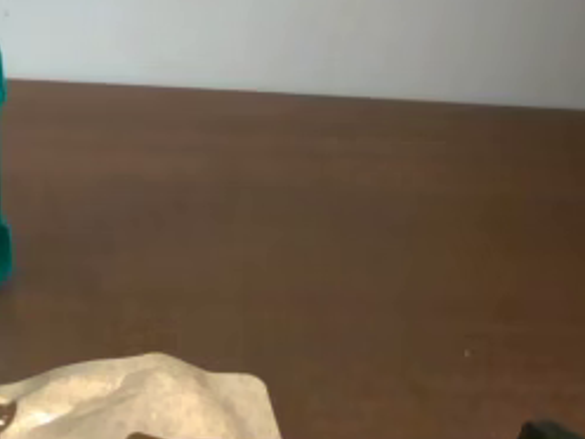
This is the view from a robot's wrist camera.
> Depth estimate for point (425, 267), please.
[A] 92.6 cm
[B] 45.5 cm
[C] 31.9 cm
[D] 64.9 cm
B
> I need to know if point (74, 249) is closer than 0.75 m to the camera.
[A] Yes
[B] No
A
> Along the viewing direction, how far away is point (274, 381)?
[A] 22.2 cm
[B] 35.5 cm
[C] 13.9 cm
B
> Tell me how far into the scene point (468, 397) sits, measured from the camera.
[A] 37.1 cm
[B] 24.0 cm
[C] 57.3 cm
A
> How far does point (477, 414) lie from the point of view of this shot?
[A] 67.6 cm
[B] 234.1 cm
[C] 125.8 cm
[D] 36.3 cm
D
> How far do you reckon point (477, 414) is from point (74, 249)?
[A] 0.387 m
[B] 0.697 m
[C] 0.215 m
C
